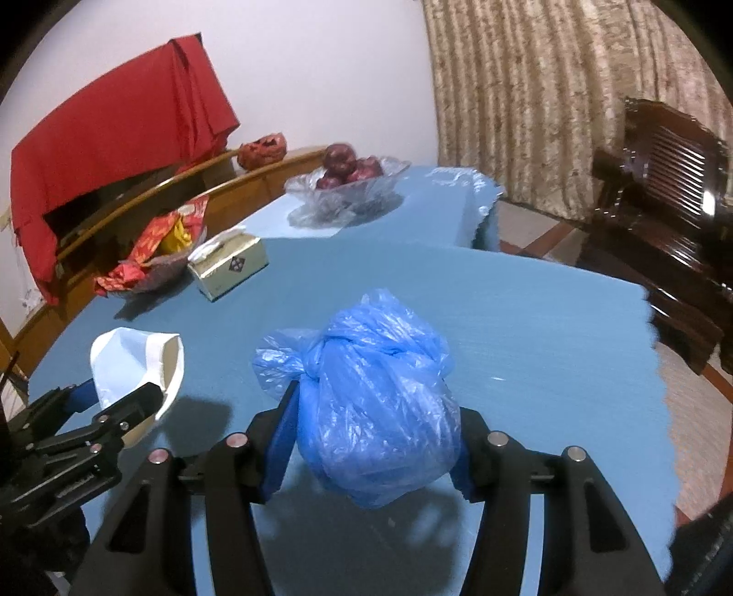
Prompt: What is the distance between the knotted blue plastic bag at (376, 404) and the surface at (492, 425), measured point to point? A rough figure will do.
Response: about 0.15 m

Prompt: The knotted blue plastic bag at (376, 404) — depth? A rough figure will do.
Response: about 0.09 m

Prompt: What is the depth value of the surface at (556, 153)? A rough figure will do.
Response: about 1.36 m

Prompt: Guess how far the surface at (525, 117) is from the lens. A rough figure will do.
Response: about 1.37 m

Prompt: Judging by depth only, is the surface at (457, 103) nearer to the viewer than the surface at (415, 412)?
Response: no

Prompt: Estimate the camera's range to the surface at (492, 425). A rough figure will do.
Response: about 0.19 m

Prompt: Does the gap between the lens and the surface at (373, 129) exceed 0.8 m?
Response: yes

